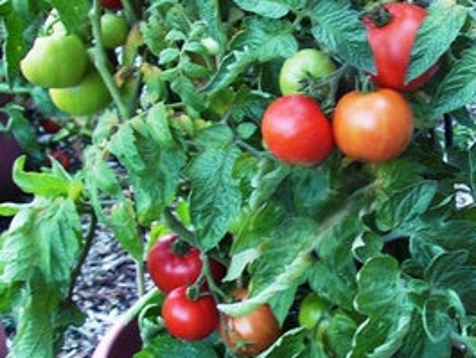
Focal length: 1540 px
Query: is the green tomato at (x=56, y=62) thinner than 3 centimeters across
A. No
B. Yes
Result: A
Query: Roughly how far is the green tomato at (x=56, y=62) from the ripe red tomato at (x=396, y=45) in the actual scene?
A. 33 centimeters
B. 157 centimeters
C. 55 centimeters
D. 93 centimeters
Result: A
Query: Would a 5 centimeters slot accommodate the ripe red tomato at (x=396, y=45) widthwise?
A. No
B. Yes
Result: A
